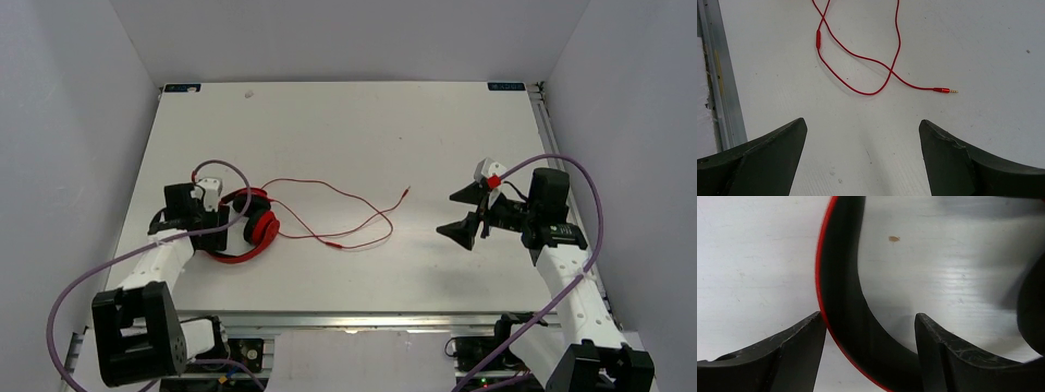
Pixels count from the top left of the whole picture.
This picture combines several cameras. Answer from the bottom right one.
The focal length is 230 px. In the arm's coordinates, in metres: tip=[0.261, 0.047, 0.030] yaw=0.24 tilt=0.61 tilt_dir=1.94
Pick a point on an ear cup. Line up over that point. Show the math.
Ear cup: at (1044, 302)
Spot straight below the gripper: (871, 310)
Gap right in the image ≈ 0.104 m
Gap up in the image ≈ 0.016 m
Image right, in the arm's axes = (cos(yaw), sin(yaw)) = (cos(0.24), sin(0.24)) = (0.971, 0.238)
Image up, in the arm's axes = (-sin(yaw), cos(yaw)) = (-0.238, 0.971)
Move = gap right × image right + gap up × image up = 0.104 × (0.971, 0.238) + 0.016 × (-0.238, 0.971) = (0.097, 0.040) m
Goal = tip + move = (0.261, 0.047) + (0.097, 0.040) = (0.358, 0.087) m
Distance to move = √(0.097² + 0.040²) = 0.105 m
Lined up before the move (within 0.02 m)? 0.105 ≥ 0.02, so no
